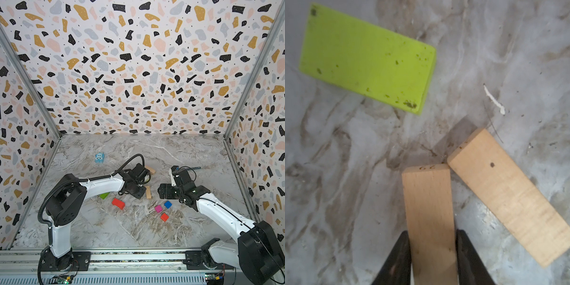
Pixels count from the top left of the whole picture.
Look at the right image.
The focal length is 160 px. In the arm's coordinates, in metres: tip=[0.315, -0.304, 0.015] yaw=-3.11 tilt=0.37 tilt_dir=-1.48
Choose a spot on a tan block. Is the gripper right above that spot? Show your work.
Tan block: pixel (429, 202)
Spot straight below the gripper: (434, 242)
Offset right in the picture: about -0.002 m
Offset up in the picture: about 0.026 m
Picture right, in the arm's axes = (cos(yaw), sin(yaw)) = (cos(-3.11), sin(-3.11)) = (-1.000, -0.032)
Picture up, in the arm's axes = (-sin(yaw), cos(yaw)) = (0.032, -1.000)
Move = offset right * picture right + offset up * picture up = -0.002 * (-1.000, -0.032) + 0.026 * (0.032, -1.000) = (0.003, -0.026) m
Goal = tip + move = (0.315, -0.304) + (0.003, -0.026) = (0.318, -0.330) m
Distance to move = sqrt(0.003^2 + (-0.026)^2) = 0.026 m
Lined up (within 0.02 m)? 0.026 >= 0.02, so no
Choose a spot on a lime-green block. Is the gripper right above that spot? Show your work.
Lime-green block: pixel (365, 59)
Spot straight below the gripper: (434, 242)
Offset right in the picture: about -0.031 m
Offset up in the picture: about 0.092 m
Picture right, in the arm's axes = (cos(yaw), sin(yaw)) = (cos(-3.11), sin(-3.11)) = (-1.000, -0.032)
Picture up, in the arm's axes = (-sin(yaw), cos(yaw)) = (0.032, -1.000)
Move = offset right * picture right + offset up * picture up = -0.031 * (-1.000, -0.032) + 0.092 * (0.032, -1.000) = (0.034, -0.091) m
Goal = tip + move = (0.315, -0.304) + (0.034, -0.091) = (0.349, -0.395) m
Distance to move = sqrt(0.034^2 + (-0.091)^2) = 0.097 m
Lined up (within 0.02 m)? 0.097 >= 0.02, so no
